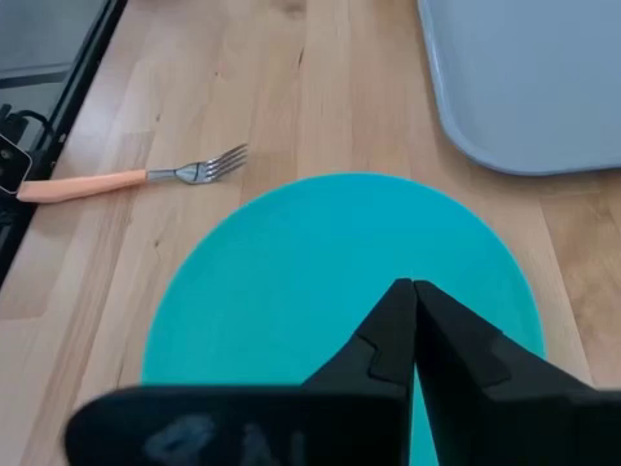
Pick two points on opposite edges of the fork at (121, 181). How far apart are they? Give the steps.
True span ≈ 19.3 cm
Endpoints: (20, 199), (244, 160)
Span in pixels = sqrt((244 - 20)^2 + (199 - 160)^2) = 227 px
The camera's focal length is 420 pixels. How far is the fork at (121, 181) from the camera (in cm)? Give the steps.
Distance = focal length * true span / span in pixels = 420 * 19.3 / 227 = 35.7 cm
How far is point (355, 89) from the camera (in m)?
0.397
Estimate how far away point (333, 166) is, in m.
0.352
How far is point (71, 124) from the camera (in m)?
0.419
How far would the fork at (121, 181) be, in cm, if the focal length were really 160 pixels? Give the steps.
Distance = focal length * true span / span in pixels = 160 * 19.3 / 227 = 13.6 cm
